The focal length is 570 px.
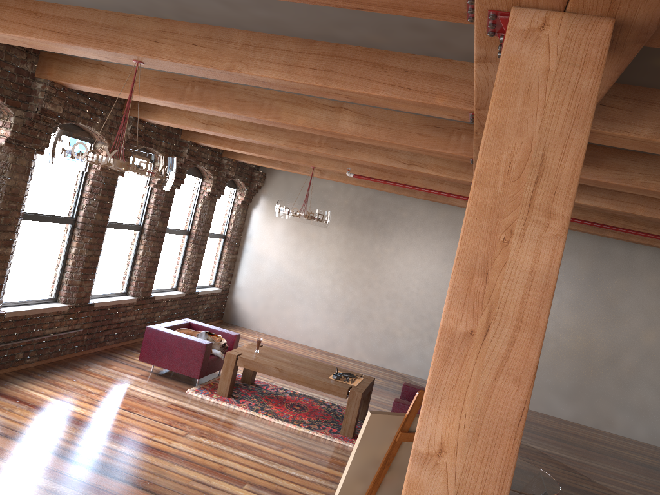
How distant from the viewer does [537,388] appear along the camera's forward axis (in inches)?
396

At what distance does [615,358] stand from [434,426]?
9.48 m

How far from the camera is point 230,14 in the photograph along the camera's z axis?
10.9ft

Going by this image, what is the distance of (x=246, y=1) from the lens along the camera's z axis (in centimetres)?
305

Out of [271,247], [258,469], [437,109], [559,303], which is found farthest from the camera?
[271,247]

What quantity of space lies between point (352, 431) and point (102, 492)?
3.05 m

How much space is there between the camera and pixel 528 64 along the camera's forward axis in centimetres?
169

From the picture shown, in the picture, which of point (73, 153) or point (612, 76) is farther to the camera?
point (73, 153)

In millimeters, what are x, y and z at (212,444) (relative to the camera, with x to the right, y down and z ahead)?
(-1150, 2183, 5581)

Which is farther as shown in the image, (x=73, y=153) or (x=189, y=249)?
(x=189, y=249)

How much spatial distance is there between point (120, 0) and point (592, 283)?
9053 mm

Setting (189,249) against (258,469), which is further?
(189,249)

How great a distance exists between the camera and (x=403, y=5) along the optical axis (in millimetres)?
1995

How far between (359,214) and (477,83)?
28.0 feet

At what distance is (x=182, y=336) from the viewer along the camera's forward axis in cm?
713

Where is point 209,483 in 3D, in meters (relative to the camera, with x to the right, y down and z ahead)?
(-1.01, 2.20, 4.79)

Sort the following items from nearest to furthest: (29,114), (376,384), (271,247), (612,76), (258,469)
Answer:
(612,76)
(258,469)
(29,114)
(376,384)
(271,247)

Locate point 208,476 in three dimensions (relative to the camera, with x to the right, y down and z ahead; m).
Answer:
(-1.04, 2.20, 4.91)

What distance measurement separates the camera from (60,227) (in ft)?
22.3

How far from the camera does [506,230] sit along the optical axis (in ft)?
5.49

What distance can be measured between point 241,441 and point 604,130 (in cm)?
457

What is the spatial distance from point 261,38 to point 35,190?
4074 millimetres

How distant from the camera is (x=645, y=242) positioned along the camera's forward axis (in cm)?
823
